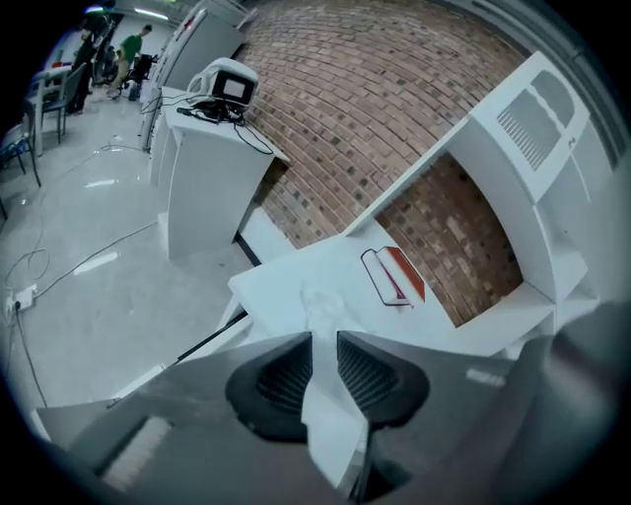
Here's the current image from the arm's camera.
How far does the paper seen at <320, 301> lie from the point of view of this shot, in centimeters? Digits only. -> 20.5
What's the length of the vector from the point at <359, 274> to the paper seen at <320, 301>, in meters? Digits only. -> 0.170
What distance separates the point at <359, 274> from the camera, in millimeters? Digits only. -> 346
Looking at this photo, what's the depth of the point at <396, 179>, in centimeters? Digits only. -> 56.8
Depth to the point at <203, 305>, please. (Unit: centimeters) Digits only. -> 64.9
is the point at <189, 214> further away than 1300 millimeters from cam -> No.
